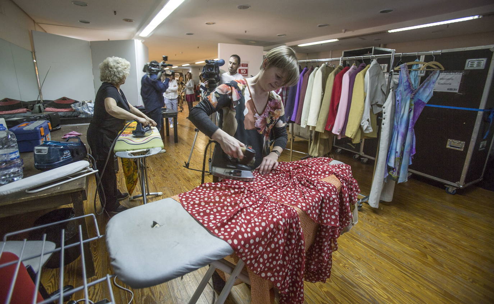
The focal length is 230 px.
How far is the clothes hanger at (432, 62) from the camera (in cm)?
201.2
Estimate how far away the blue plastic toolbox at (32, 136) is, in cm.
166.7
